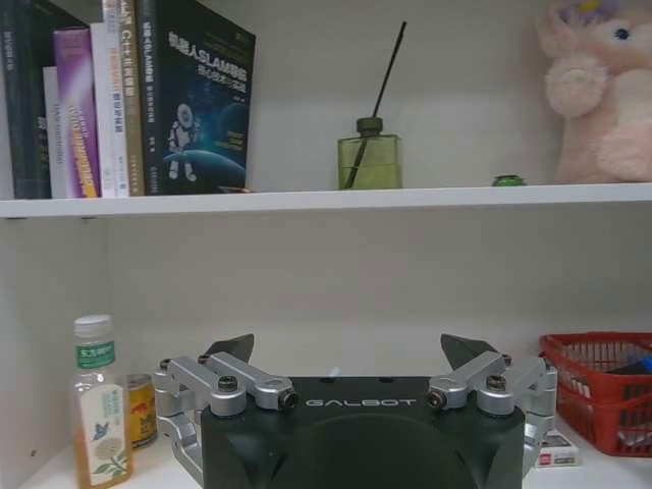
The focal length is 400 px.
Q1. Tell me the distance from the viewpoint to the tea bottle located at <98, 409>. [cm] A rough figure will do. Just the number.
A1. 3

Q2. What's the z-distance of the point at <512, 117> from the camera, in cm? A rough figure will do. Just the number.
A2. 4

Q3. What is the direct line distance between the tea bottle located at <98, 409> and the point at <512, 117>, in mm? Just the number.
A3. 40

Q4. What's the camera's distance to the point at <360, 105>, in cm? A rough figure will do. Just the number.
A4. 4

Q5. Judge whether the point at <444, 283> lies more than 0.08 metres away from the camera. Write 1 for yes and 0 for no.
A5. 0

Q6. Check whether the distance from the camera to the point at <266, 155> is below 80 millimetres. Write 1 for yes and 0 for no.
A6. 1

